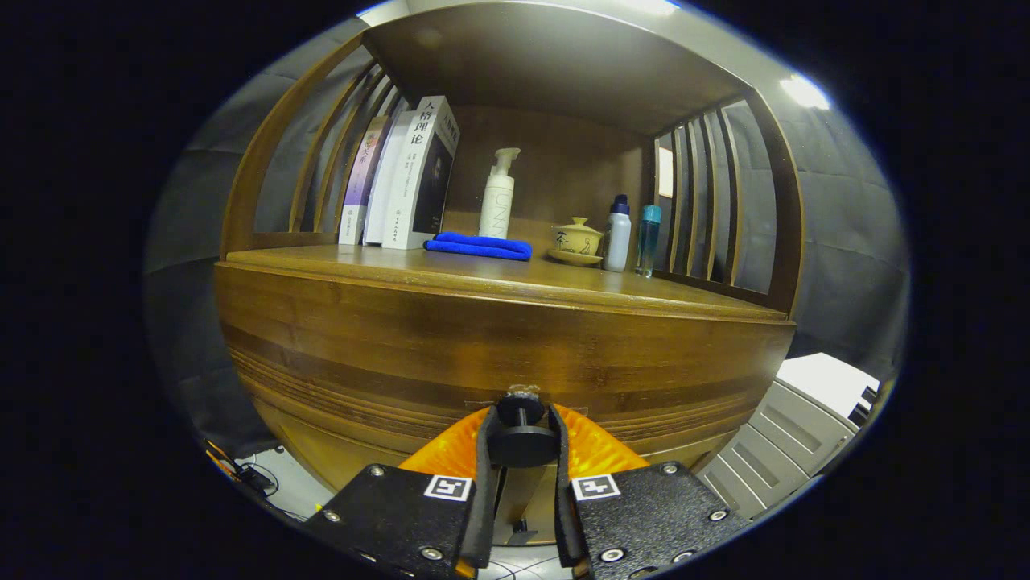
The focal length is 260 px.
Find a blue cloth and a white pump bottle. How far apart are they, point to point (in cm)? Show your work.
Blue cloth: pixel (452, 242), depth ≈ 32.7 cm
White pump bottle: pixel (495, 216), depth ≈ 36.5 cm
Gap in the image plane ≈ 7.5 cm
Depth gap = 36.5 - 32.7 = 3.8 cm
Total distance = sqrt(gap in the image plane^2 + depth gap^2) = sqrt(7.5^2 + 3.8^2) = 8.4 cm
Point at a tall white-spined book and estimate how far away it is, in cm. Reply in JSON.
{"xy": [420, 180], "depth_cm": 28.9}
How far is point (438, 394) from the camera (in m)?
0.138
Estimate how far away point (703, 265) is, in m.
0.317
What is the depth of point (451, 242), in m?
0.332
